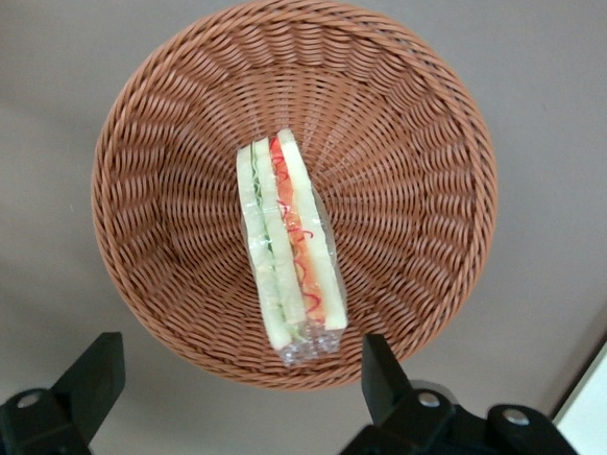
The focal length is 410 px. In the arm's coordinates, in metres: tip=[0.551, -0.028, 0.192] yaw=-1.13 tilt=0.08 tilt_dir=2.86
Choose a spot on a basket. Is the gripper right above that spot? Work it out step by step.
Basket: at (149, 163)
Where the gripper would land: (263, 261)
Offset right in the picture ≈ -0.095 m
Offset up in the picture ≈ 0.054 m
Picture right, in the arm's axes = (cos(yaw), sin(yaw)) = (cos(-1.13), sin(-1.13)) = (0.427, -0.904)
Picture up, in the arm's axes = (-sin(yaw), cos(yaw)) = (0.904, 0.427)
Move = offset right × picture right + offset up × picture up = -0.095 × (0.427, -0.904) + 0.054 × (0.904, 0.427) = (0.008, 0.109) m
Target = tip + move = (0.551, -0.028) + (0.008, 0.109) = (0.559, 0.081) m
Distance to move = √(0.008² + 0.109²) = 0.109 m
Lined up (within 0.02 m)? 0.109 ≥ 0.02, so no
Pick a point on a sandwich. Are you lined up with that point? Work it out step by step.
Sandwich: at (289, 247)
Where the gripper would land: (263, 261)
Offset right in the picture ≈ 0.016 m
Offset up in the picture ≈ 0.008 m
Picture right, in the arm's axes = (cos(yaw), sin(yaw)) = (cos(-1.13), sin(-1.13)) = (0.427, -0.904)
Picture up, in the arm's axes = (-sin(yaw), cos(yaw)) = (0.904, 0.427)
Move = offset right × picture right + offset up × picture up = 0.016 × (0.427, -0.904) + 0.008 × (0.904, 0.427) = (0.014, -0.011) m
Target = tip + move = (0.551, -0.028) + (0.014, -0.011) = (0.565, -0.039) m
Distance to move = √(0.014² + (-0.011)²) = 0.018 m
Lined up (within 0.02 m)? 0.018 < 0.02, so yes
